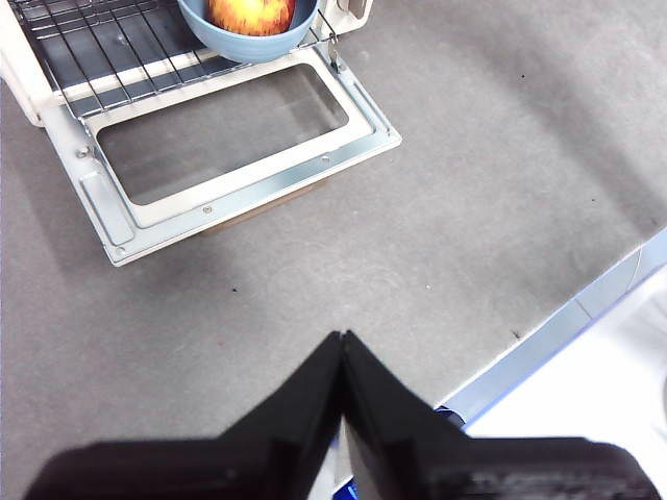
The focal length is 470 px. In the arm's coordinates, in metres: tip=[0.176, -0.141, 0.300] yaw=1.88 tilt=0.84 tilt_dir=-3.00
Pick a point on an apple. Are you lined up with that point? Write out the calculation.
Apple: pixel (261, 18)
Where the gripper would land if it went straight down: (276, 451)
Gap right in the picture ≈ -0.039 m
Gap up in the picture ≈ 0.343 m
Picture right, in the arm's axes = (cos(yaw), sin(yaw)) = (cos(1.88), sin(1.88)) = (-0.304, 0.953)
Picture up, in the arm's axes = (-sin(yaw), cos(yaw)) = (-0.953, -0.304)
Move = gap right · picture right + gap up · picture up = -0.039 · (-0.304, 0.953) + 0.343 · (-0.953, -0.304) = (-0.315, -0.141) m
New position = tip + move = (0.176, -0.141) + (-0.315, -0.141) = (-0.139, -0.282) m
Length of the move = √((-0.315)² + (-0.141)²) = 0.345 m
Lined up (within 0.02 m)? 0.345 ≥ 0.02, so no
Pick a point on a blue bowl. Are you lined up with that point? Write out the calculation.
Blue bowl: pixel (237, 47)
Where the gripper would land if it went straight down: (276, 451)
Gap right in the picture ≈ -0.056 m
Gap up in the picture ≈ 0.297 m
Picture right, in the arm's axes = (cos(yaw), sin(yaw)) = (cos(1.88), sin(1.88)) = (-0.304, 0.953)
Picture up, in the arm's axes = (-sin(yaw), cos(yaw)) = (-0.953, -0.304)
Move = gap right · picture right + gap up · picture up = -0.056 · (-0.304, 0.953) + 0.297 · (-0.953, -0.304) = (-0.266, -0.144) m
New position = tip + move = (0.176, -0.141) + (-0.266, -0.144) = (-0.090, -0.285) m
Length of the move = √((-0.266)² + (-0.144)²) = 0.302 m
Lined up (within 0.02 m)? 0.302 ≥ 0.02, so no
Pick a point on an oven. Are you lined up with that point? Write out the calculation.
Oven: pixel (177, 138)
Where the gripper would land if it went straight down: (276, 451)
Gap right in the picture ≈ -0.115 m
Gap up in the picture ≈ 0.290 m
Picture right, in the arm's axes = (cos(yaw), sin(yaw)) = (cos(1.88), sin(1.88)) = (-0.304, 0.953)
Picture up, in the arm's axes = (-sin(yaw), cos(yaw)) = (-0.953, -0.304)
Move = gap right · picture right + gap up · picture up = -0.115 · (-0.304, 0.953) + 0.290 · (-0.953, -0.304) = (-0.241, -0.198) m
New position = tip + move = (0.176, -0.141) + (-0.241, -0.198) = (-0.065, -0.339) m
Length of the move = √((-0.241)² + (-0.198)²) = 0.312 m
Lined up (within 0.02 m)? 0.312 ≥ 0.02, so no
